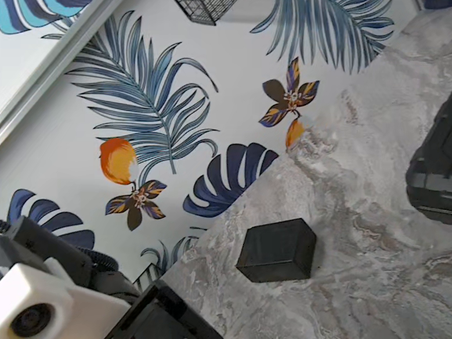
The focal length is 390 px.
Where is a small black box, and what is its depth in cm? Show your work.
Location: (277, 252)
Edges: (240, 253), (315, 247)
Span in pixels = sqrt((315 - 240)^2 + (253 - 247)^2) = 75 px
Physical span ≈ 11.3 cm
Distance = focal length * physical span / span in pixels = 390 * 11.3 / 75 = 58.8 cm
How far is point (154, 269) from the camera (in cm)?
88.3
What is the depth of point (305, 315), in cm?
51.9
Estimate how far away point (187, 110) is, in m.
0.747
